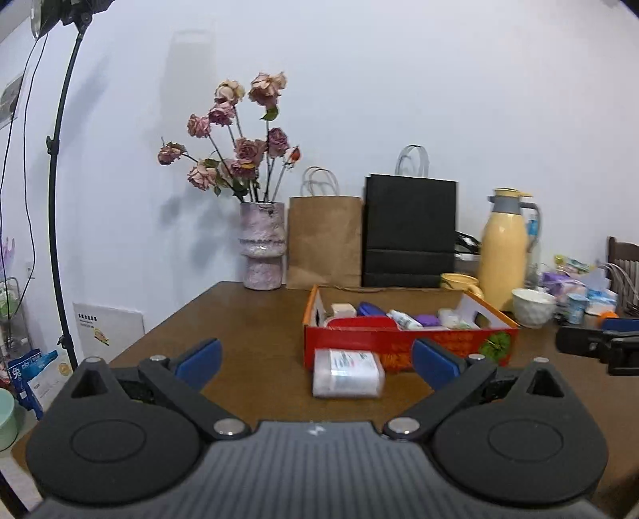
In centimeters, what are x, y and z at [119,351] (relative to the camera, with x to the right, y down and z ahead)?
(-81.6, 34.9, 99.0)

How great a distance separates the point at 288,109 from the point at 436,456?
933 millimetres

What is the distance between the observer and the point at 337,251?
2.666 feet

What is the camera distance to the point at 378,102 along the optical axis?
2.620 feet

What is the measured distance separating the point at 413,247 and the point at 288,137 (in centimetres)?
48.6

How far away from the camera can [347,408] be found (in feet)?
1.05

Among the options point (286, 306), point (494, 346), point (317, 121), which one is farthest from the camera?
point (317, 121)

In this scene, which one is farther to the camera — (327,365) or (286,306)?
(286,306)

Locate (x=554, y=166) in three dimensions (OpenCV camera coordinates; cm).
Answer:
(86.8, -36.6, 78.8)

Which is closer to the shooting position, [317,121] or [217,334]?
[217,334]

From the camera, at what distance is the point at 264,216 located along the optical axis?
75.8cm

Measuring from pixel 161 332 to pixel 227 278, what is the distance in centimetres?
44.1

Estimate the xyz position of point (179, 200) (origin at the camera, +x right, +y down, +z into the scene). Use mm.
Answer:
(-452, -215, 886)

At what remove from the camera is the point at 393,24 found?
28.98 inches

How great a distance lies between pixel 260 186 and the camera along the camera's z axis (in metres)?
0.84

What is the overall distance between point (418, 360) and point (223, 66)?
3.410 feet

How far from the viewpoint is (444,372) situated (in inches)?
4.08

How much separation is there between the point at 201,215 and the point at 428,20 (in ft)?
3.42

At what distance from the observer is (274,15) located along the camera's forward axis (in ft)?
2.46

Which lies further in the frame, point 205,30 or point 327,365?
point 205,30

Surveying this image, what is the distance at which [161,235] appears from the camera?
909mm

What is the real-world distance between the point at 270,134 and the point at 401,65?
20.29 inches

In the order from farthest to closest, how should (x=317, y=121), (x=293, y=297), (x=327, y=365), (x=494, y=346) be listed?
1. (x=317, y=121)
2. (x=293, y=297)
3. (x=494, y=346)
4. (x=327, y=365)
